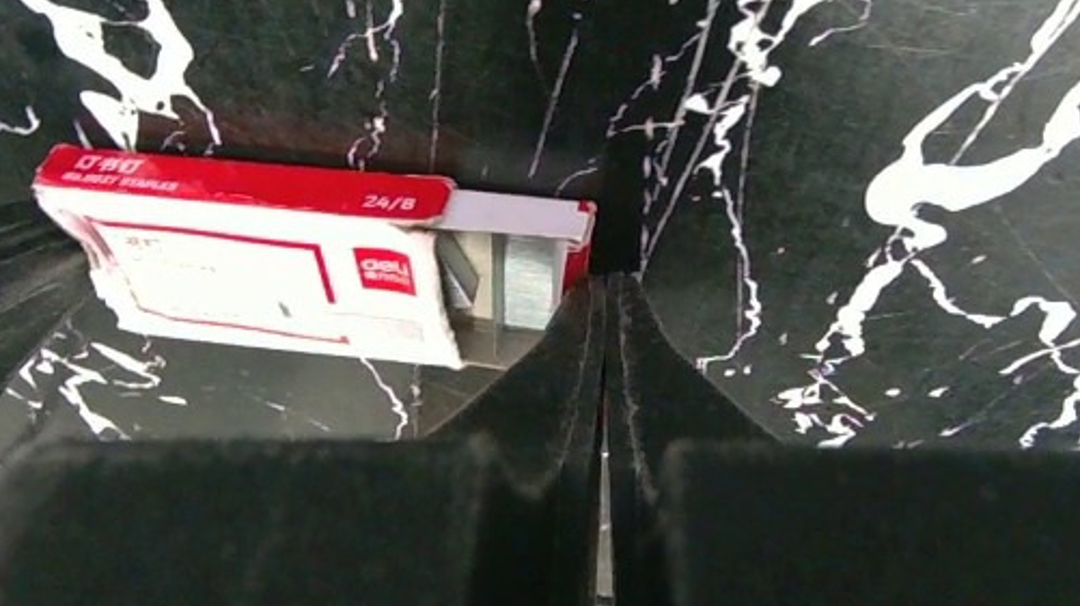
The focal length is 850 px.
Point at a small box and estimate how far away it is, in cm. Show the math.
Pixel: (421, 270)
Edges: (69, 233), (570, 285)
Span in pixels = √((570 - 69)² + (285 - 233)²) = 504 px
Actual span ≈ 8.6 cm
Distance = focal length × actual span / span in pixels = 850 × 8.6 / 504 = 14.5 cm
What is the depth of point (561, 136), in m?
0.130
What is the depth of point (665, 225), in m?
0.140
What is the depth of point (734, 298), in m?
0.151
